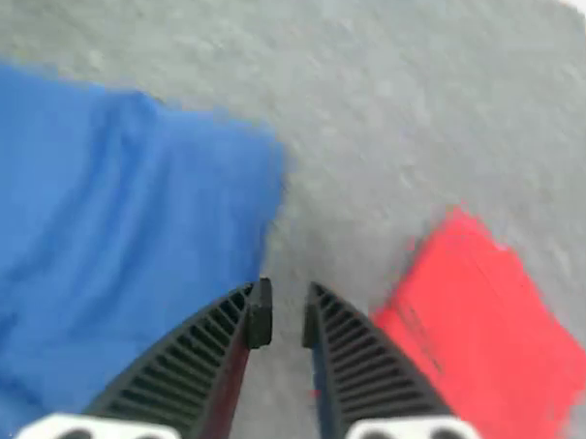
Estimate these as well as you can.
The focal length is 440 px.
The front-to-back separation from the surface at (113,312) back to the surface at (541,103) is 0.171 m.
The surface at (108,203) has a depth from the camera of 0.228 m.
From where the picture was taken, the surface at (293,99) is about 0.288 m away.
